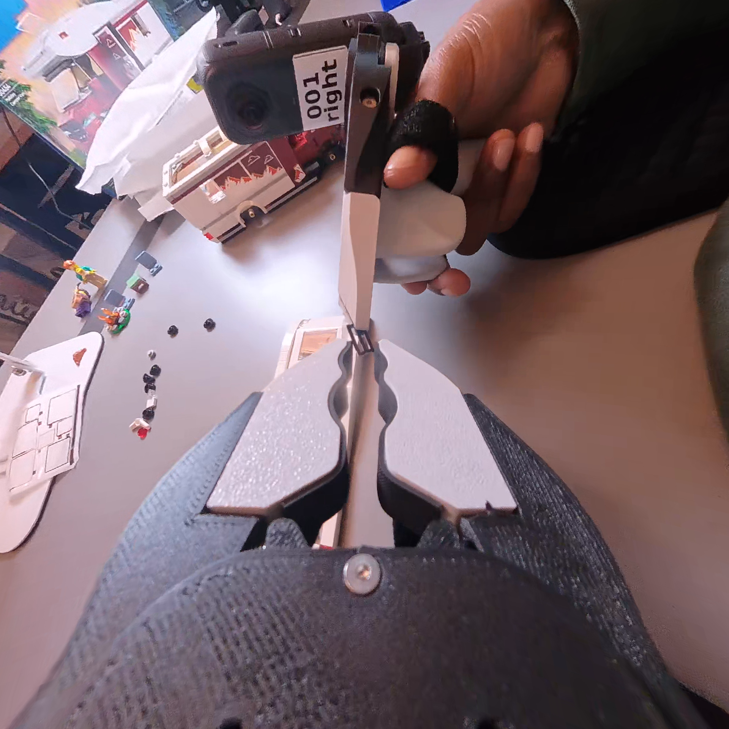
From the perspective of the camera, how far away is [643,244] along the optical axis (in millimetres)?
180

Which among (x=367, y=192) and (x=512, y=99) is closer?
(x=367, y=192)

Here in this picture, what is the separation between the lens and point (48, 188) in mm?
1445

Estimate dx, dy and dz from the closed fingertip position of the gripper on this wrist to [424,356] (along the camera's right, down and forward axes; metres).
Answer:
(0.040, 0.004, 0.059)

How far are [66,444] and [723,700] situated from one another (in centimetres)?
46.0

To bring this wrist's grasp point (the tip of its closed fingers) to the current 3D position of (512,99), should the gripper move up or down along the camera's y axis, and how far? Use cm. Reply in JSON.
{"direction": "up", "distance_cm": 12.8}

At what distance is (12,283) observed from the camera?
1.41m

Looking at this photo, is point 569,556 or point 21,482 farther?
point 21,482

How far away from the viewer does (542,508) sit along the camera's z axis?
64mm

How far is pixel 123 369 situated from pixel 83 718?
1.183ft

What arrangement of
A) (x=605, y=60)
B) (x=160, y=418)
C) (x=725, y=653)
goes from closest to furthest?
(x=725, y=653)
(x=605, y=60)
(x=160, y=418)

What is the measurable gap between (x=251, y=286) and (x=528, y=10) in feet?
0.84

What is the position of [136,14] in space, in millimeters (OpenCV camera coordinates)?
(-315, -485, 424)

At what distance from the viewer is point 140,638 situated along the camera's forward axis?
0.04 m

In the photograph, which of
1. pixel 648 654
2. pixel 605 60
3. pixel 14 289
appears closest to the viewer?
pixel 648 654

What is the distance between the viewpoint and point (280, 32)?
16.0cm

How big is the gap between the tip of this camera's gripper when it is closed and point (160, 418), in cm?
22.8

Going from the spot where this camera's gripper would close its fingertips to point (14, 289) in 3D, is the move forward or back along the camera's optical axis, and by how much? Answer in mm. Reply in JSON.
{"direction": "forward", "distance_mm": 1283}

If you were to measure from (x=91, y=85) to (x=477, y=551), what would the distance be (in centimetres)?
69.7

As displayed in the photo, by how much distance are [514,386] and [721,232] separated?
0.11 m

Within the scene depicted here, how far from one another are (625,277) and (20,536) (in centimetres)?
50.4

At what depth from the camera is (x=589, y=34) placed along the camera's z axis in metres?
0.15

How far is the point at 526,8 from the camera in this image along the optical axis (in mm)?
140

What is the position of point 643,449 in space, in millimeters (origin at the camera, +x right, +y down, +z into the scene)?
(131, 40, 144)

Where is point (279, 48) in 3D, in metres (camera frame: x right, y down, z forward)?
(-0.044, -0.162, 0.156)

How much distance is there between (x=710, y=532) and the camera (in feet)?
0.41

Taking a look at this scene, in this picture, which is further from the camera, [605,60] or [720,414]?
[605,60]
